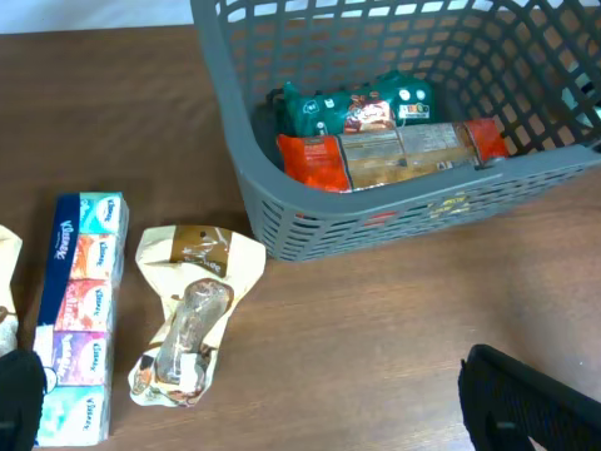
**Question:** closest to cam between the point at (94,186) and the brown snack pouch at (190,315)? Reply in plain English.
**Answer:** Comparing the point at (94,186) and the brown snack pouch at (190,315), the smaller distance from the camera belongs to the brown snack pouch at (190,315).

**Question:** From the viewpoint of this shot, is the point at (348,25) under 20 centimeters away? Reply YES or NO.
**Answer:** NO

**Question:** what depth is the point at (119,268) at
Reply in plain English.
**Answer:** In camera coordinates, the point at (119,268) has a depth of 46 centimeters.

**Question:** i need the depth for the point at (207,142)
Reply in plain English.
**Answer:** The depth of the point at (207,142) is 57 centimeters.

**Question:** How far is the point at (431,248) from me, looking through this camera? Reply in plain English.
**Answer:** The z-distance from the camera to the point at (431,248) is 57 centimeters.

**Question:** In three-dimensional space, how far apart are the brown snack pouch at (190,315) and the point at (94,186)? Reply in plain English.
**Answer:** The vector from the brown snack pouch at (190,315) to the point at (94,186) has a length of 23 centimeters.

**Question:** Which sits closer to the camera, the point at (283,387) or the point at (505,316), in this frame? Reply in plain English.
**Answer:** Between the point at (283,387) and the point at (505,316), the one closer to the camera is the point at (283,387).

